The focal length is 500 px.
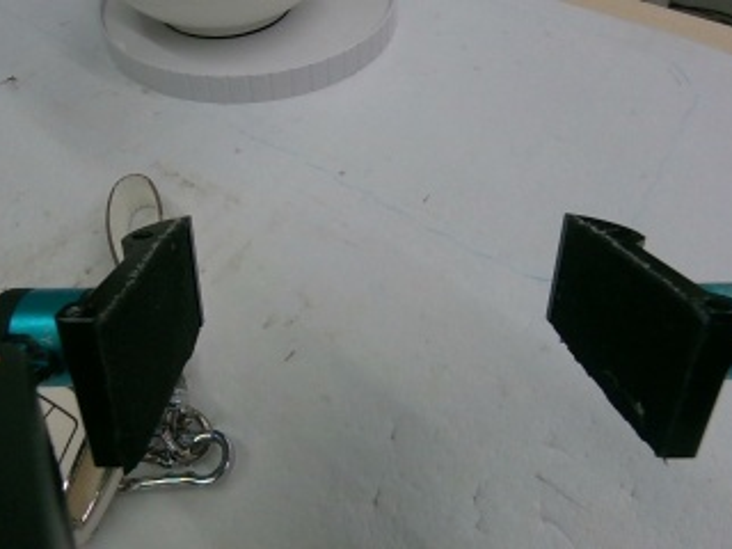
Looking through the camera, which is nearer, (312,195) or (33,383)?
(33,383)

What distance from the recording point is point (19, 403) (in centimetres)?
5.6

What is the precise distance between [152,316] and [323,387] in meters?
0.085

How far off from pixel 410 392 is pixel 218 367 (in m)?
0.063

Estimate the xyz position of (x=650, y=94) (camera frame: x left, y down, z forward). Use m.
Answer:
(-0.143, -0.090, 0.257)

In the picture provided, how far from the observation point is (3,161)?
211mm

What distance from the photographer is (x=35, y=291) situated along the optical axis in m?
0.081

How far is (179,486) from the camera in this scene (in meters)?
0.138

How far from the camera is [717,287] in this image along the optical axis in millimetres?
87

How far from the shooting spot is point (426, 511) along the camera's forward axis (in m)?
0.139

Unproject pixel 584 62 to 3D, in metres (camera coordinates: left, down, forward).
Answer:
(-0.117, -0.114, 0.273)

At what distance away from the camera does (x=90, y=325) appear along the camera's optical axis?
6.7 cm

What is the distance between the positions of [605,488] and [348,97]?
197 mm

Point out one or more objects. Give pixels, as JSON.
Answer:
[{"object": "key ring", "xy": [184, 451]}]

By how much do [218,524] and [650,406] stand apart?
0.110m

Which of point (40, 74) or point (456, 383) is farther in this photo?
point (40, 74)

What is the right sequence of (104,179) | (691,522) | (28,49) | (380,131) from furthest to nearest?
(28,49)
(380,131)
(104,179)
(691,522)

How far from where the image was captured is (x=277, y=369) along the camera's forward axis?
0.163 metres
